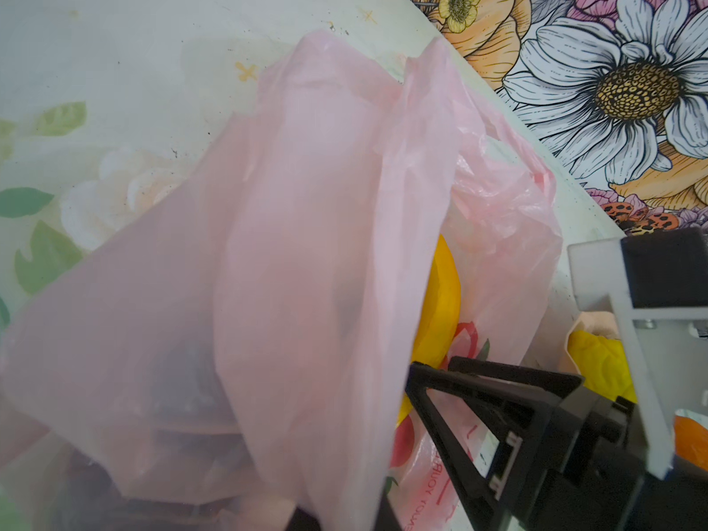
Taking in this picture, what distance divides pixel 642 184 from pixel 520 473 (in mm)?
661

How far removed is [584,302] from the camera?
0.477 ft

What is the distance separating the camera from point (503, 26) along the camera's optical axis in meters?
0.437

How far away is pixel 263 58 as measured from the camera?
258 mm

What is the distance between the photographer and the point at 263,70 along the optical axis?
255mm

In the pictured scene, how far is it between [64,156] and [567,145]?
26.78 inches

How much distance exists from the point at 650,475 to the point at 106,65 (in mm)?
348

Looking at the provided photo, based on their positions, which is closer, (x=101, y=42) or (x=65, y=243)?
(x=65, y=243)

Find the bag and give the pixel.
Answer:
(298,230)

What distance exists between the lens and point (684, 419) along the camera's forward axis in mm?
282

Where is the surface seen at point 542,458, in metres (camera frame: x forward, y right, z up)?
(0.123, 0.074, -0.071)

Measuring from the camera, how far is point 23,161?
0.497 ft

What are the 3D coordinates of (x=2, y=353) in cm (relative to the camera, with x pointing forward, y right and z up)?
(12.7, -15.5, -3.7)

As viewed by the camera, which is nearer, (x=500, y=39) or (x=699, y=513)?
(x=699, y=513)

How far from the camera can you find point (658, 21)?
38.8cm

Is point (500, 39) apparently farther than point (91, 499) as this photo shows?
Yes

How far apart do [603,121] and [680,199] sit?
0.223 metres

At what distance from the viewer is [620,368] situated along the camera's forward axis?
0.265 m
